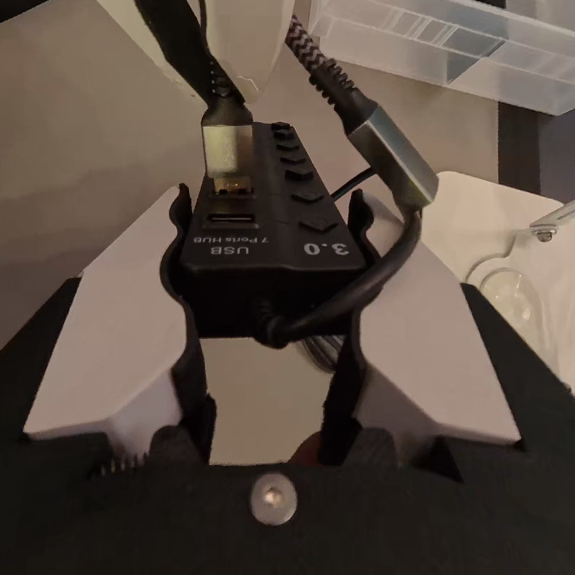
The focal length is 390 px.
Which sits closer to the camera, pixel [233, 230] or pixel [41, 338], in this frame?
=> pixel [41, 338]
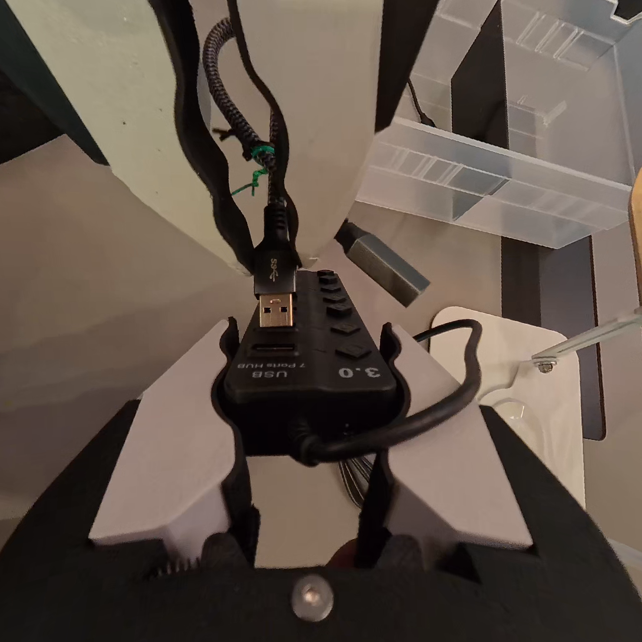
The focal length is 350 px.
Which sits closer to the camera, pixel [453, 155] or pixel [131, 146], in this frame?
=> pixel [131, 146]
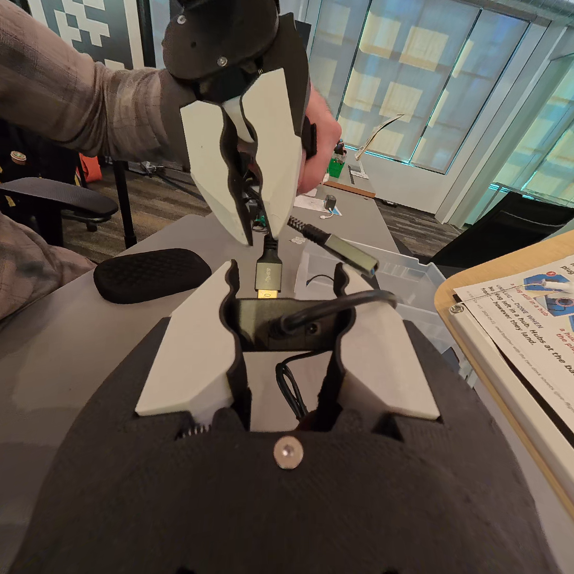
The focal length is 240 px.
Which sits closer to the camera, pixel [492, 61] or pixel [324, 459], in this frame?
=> pixel [324, 459]
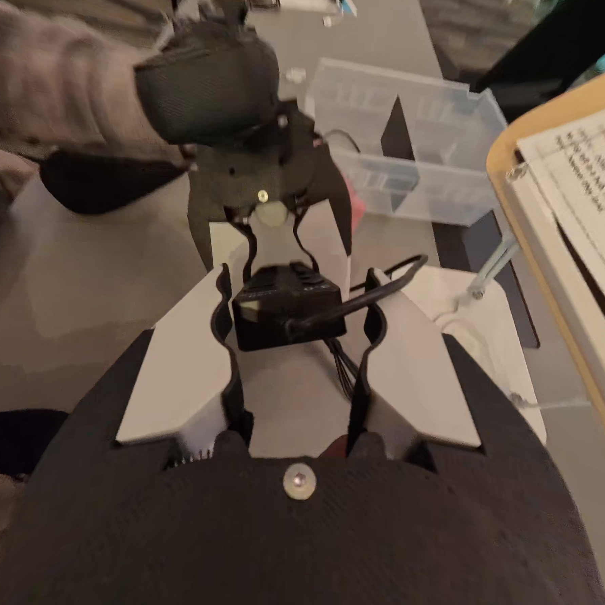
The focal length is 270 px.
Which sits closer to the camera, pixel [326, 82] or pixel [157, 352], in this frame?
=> pixel [157, 352]
